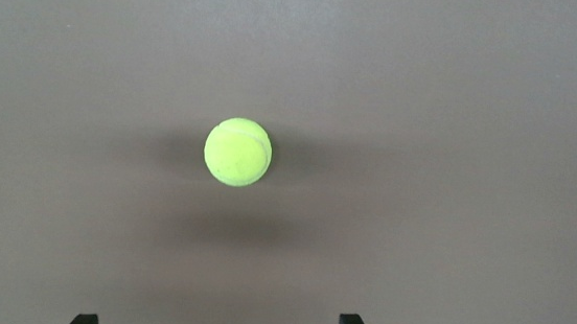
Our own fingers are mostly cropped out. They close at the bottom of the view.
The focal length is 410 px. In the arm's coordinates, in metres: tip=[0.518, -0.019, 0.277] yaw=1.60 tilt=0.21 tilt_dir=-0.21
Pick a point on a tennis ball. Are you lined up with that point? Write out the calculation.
Tennis ball: at (236, 152)
Spot straight below the gripper: (246, 165)
Gap right in the picture ≈ -0.009 m
Gap up in the picture ≈ 0.013 m
Picture right, in the arm's axes = (cos(yaw), sin(yaw)) = (cos(1.60), sin(1.60)) = (-0.029, 1.000)
Picture up, in the arm's axes = (-sin(yaw), cos(yaw)) = (-1.000, -0.029)
Move = gap right × picture right + gap up × picture up = -0.009 × (-0.029, 1.000) + 0.013 × (-1.000, -0.029) = (-0.013, -0.009) m
Goal = tip + move = (0.518, -0.019) + (-0.013, -0.009) = (0.505, -0.028) m
Distance to move = √((-0.013)² + (-0.009)²) = 0.016 m
Lined up (within 0.02 m)? 0.016 < 0.02, so yes
